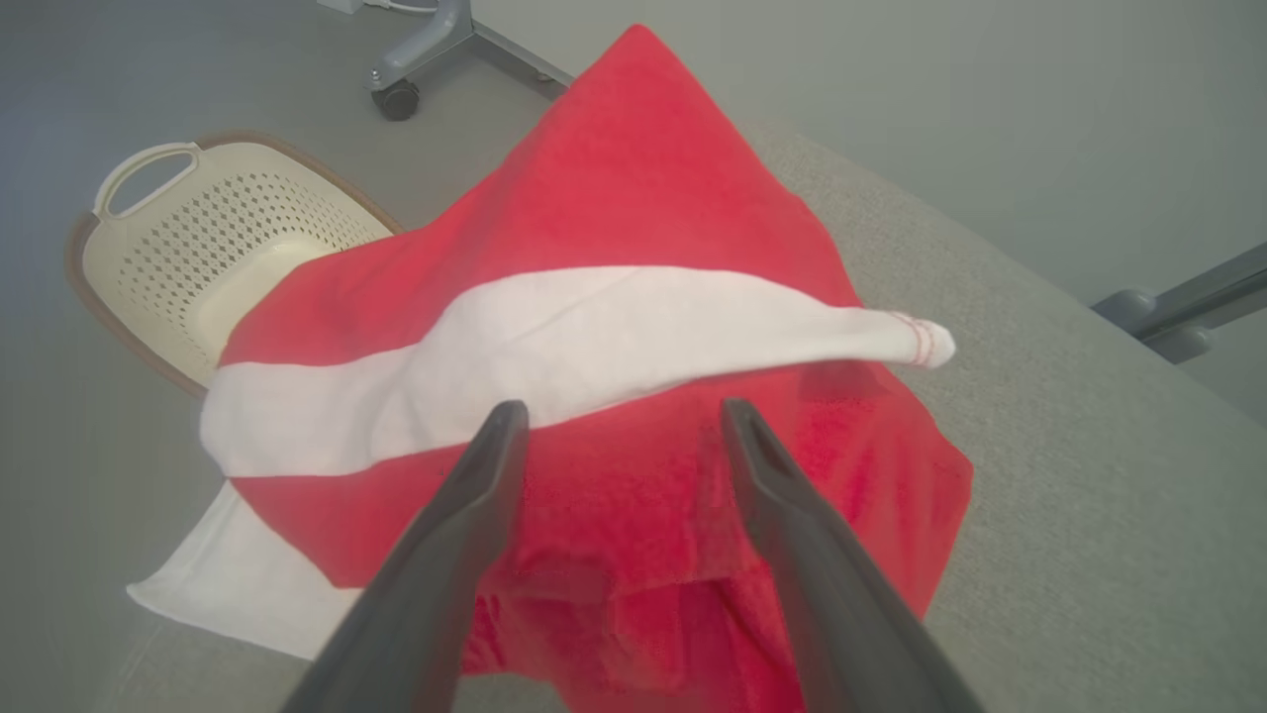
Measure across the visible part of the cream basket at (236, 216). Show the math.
Real size ≈ 24.3 cm
Edges: (104, 325), (309, 157)
Size in pixels = √((309 - 104)² + (325 - 157)²) = 265 px
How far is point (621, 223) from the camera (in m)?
0.13
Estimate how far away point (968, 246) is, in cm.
30.3
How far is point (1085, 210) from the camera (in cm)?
47.0
